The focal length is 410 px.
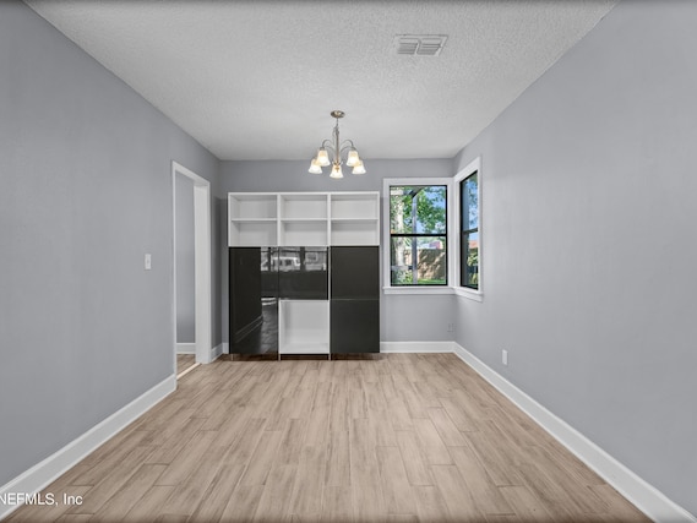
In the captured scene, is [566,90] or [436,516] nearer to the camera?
[436,516]

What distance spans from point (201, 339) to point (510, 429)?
138 inches

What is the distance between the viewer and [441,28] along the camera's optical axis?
2355mm

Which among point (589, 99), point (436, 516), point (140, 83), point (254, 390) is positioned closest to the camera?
point (436, 516)

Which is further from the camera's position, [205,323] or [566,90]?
[205,323]

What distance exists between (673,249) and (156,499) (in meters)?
2.70

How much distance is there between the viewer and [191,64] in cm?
273

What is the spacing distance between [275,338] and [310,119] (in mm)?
2603

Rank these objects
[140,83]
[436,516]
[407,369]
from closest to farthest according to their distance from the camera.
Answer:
[436,516] → [140,83] → [407,369]

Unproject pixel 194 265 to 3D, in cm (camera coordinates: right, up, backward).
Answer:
(-209, -5, -548)

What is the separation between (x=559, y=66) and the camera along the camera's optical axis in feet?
8.92

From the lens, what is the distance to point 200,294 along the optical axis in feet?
16.0

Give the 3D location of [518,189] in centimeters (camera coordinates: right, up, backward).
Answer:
(138, 59, -336)

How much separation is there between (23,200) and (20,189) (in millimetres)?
57

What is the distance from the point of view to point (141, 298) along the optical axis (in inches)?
127

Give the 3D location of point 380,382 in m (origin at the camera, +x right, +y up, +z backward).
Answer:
(0.31, -1.19, -4.02)

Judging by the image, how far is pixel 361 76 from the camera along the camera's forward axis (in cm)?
293

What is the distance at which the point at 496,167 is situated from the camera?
3.85 metres

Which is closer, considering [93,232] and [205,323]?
[93,232]

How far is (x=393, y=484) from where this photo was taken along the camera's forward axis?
216cm

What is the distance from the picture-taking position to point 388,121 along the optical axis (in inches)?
154

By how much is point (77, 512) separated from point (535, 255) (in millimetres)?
3169

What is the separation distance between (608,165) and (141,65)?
117 inches
